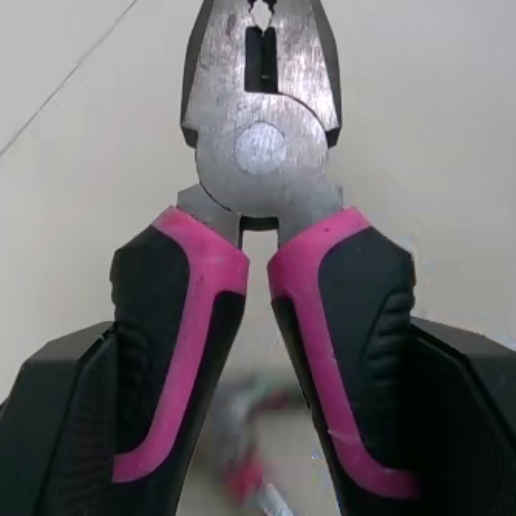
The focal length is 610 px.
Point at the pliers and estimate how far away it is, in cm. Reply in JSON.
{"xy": [260, 119], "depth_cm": 10.7}
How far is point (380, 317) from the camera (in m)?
0.083
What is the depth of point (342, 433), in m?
0.078
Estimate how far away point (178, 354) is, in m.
0.083
